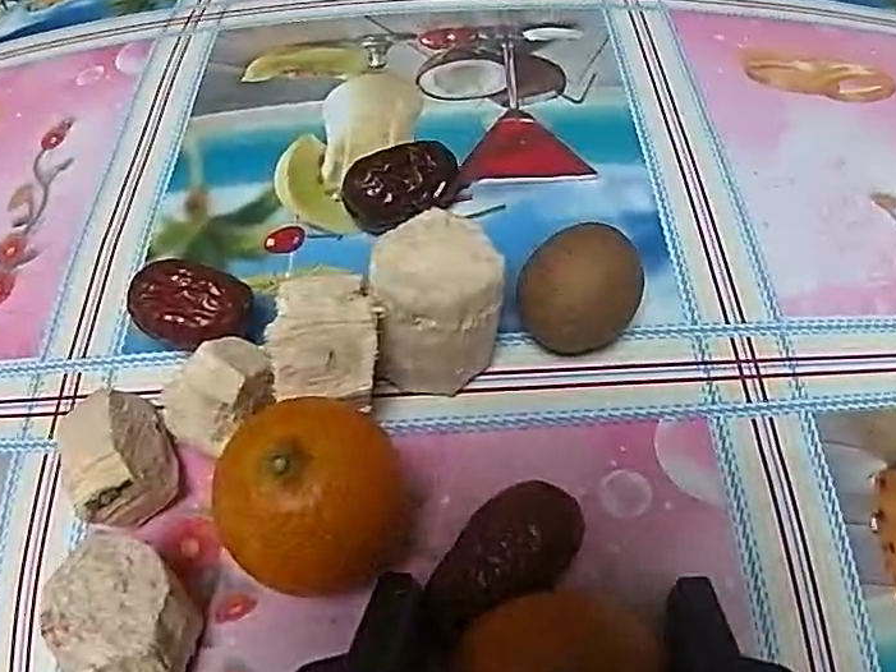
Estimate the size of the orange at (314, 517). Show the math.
Actual size ~ 3.1 cm
Edges: (281, 402), (336, 592)
Size in the image = sqrt((336 - 281)**2 + (592 - 402)**2) = 198 px
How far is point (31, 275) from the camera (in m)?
0.16
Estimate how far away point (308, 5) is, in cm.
22.8
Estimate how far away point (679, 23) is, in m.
0.23
